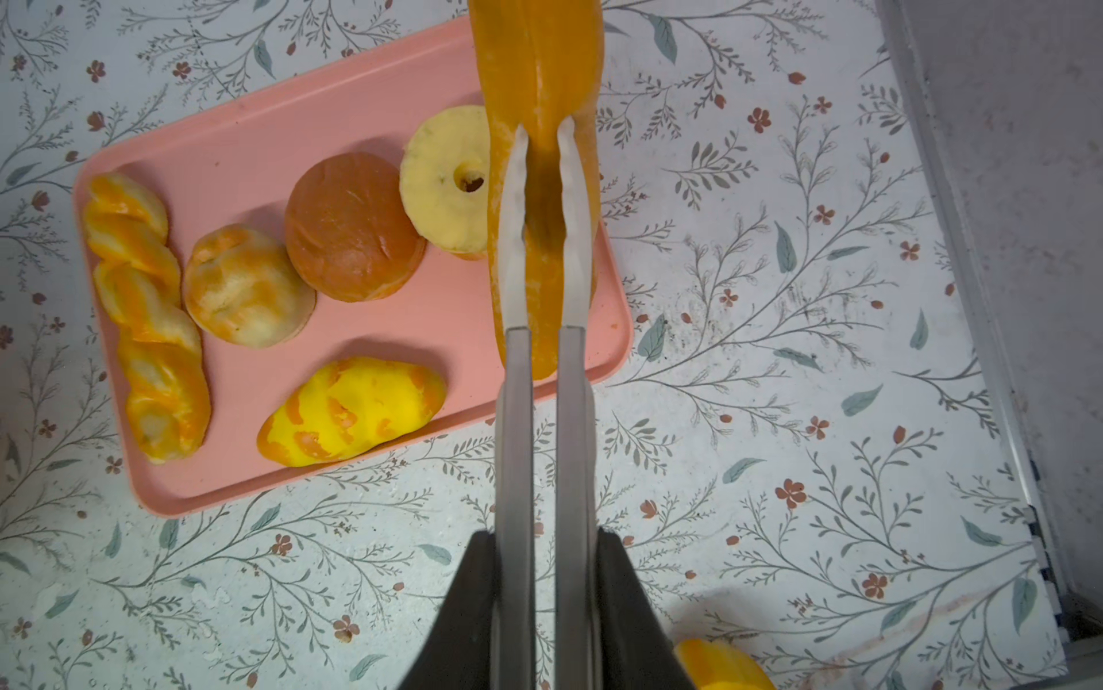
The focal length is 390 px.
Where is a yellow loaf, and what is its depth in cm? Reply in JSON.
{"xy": [135, 276], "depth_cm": 27.1}
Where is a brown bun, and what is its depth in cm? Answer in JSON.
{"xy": [354, 240], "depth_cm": 24.5}
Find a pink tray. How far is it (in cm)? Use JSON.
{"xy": [224, 164], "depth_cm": 30.0}
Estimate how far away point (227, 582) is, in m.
0.285
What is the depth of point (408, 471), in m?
0.283
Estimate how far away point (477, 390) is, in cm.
28.0
